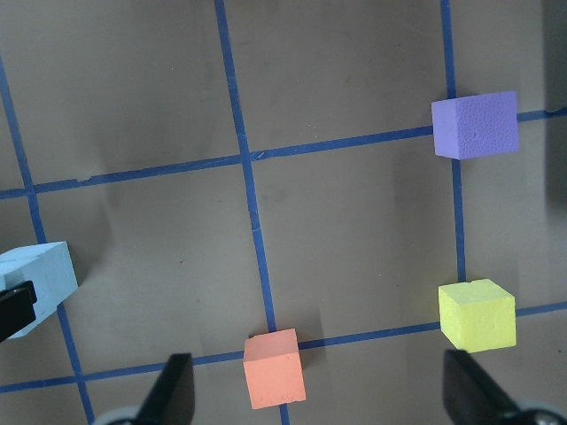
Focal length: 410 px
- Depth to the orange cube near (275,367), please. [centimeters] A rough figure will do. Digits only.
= 45
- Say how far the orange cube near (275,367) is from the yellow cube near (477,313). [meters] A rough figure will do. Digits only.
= 0.22
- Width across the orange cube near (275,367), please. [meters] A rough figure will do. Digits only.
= 0.06
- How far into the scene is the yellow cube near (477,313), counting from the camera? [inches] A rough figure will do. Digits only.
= 17
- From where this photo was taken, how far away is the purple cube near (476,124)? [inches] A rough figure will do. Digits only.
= 16
